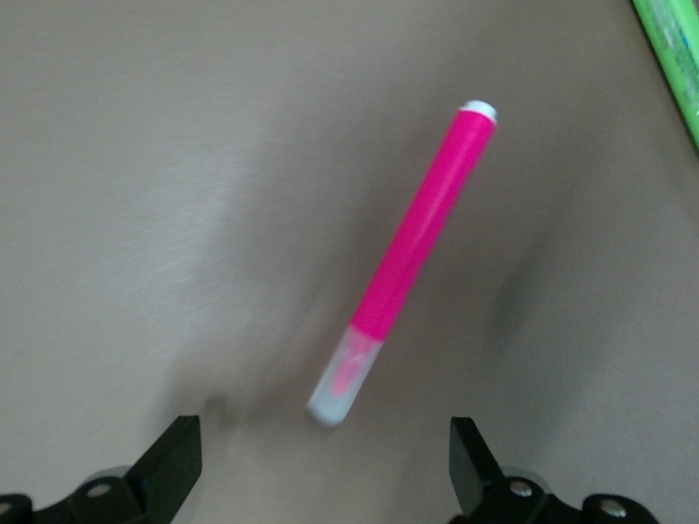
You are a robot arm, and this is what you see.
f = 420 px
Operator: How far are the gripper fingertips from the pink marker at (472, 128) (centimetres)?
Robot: Around 12.4 cm to the pink marker at (472, 128).
